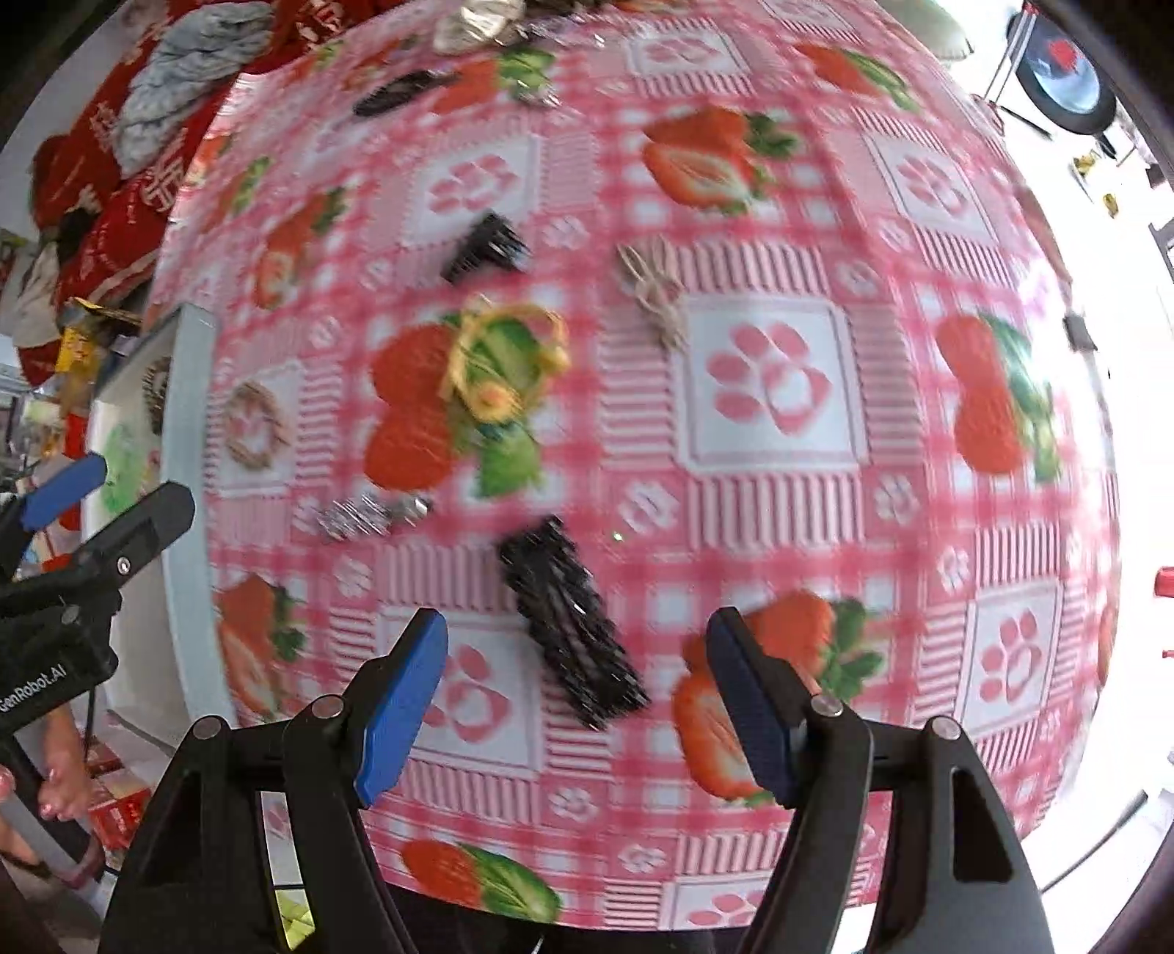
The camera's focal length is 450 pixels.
What's the actual width across the black beaded hair clip at column 560, row 604 in cm?
Answer: Around 2.7 centimeters across.
Give the 3D distance separating the dark beaded hair clip at column 491, row 243 and the black beaded hair clip at column 560, row 604. I need it in cm.
Answer: roughly 14.9 centimeters
